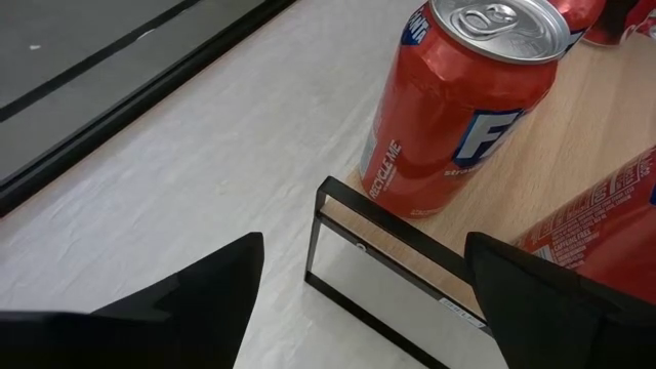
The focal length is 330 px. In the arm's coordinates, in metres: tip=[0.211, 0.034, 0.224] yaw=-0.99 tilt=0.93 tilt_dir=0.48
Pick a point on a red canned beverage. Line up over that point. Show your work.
Red canned beverage: at (596, 237)
Where the gripper would land: (308, 343)
Error right in the image ~ 0.100 m
Error up in the image ~ 0.012 m
Image right, in the arm's axes = (cos(yaw), sin(yaw)) = (cos(-0.99), sin(-0.99)) = (0.549, -0.836)
Image up, in the arm's axes = (-sin(yaw), cos(yaw)) = (0.836, 0.549)
Move = error right * image right + error up * image up = 0.100 * (0.549, -0.836) + 0.012 * (0.836, 0.549) = (0.065, -0.077) m
Goal = tip + move = (0.211, 0.034) + (0.065, -0.077) = (0.276, -0.043) m
Distance to move = sqrt(0.065**2 + (-0.077)**2) = 0.101 m
Already lined up (within 0.02 m)? 0.101 >= 0.02, so no
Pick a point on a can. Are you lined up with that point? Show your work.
Can: at (473, 73)
Where the gripper would land: (308, 343)
Error right in the image ~ 0.038 m
Error up in the image ~ 0.055 m
Image right, in the arm's axes = (cos(yaw), sin(yaw)) = (cos(-0.99), sin(-0.99)) = (0.549, -0.836)
Image up, in the arm's axes = (-sin(yaw), cos(yaw)) = (0.836, 0.549)
Move = error right * image right + error up * image up = 0.038 * (0.549, -0.836) + 0.055 * (0.836, 0.549) = (0.067, -0.002) m
Goal = tip + move = (0.211, 0.034) + (0.067, -0.002) = (0.278, 0.032) m
Distance to move = sqrt(0.067**2 + (-0.002)**2) = 0.067 m
Lined up (within 0.02 m)? 0.067 >= 0.02, so no
